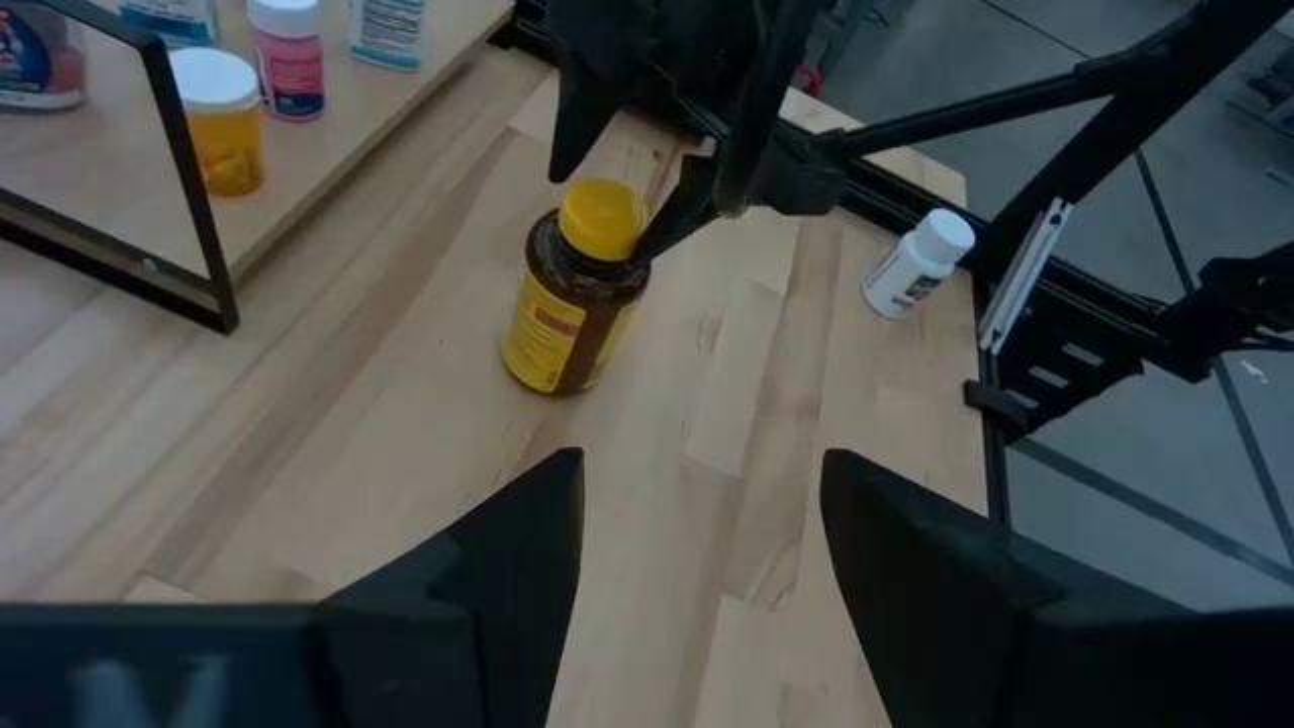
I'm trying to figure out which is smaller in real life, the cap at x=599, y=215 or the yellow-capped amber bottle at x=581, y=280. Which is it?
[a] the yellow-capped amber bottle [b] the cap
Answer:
b
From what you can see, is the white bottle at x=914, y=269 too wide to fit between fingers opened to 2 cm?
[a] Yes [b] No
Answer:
a
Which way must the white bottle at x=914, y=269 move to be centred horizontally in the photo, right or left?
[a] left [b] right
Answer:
a
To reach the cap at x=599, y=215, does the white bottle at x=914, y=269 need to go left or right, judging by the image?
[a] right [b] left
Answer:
b
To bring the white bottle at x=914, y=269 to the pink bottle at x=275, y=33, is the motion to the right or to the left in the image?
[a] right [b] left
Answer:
b
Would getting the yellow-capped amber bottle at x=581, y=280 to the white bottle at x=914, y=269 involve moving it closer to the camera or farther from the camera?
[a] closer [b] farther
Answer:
b
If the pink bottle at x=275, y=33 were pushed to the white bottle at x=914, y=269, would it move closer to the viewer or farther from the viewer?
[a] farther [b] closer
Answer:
a
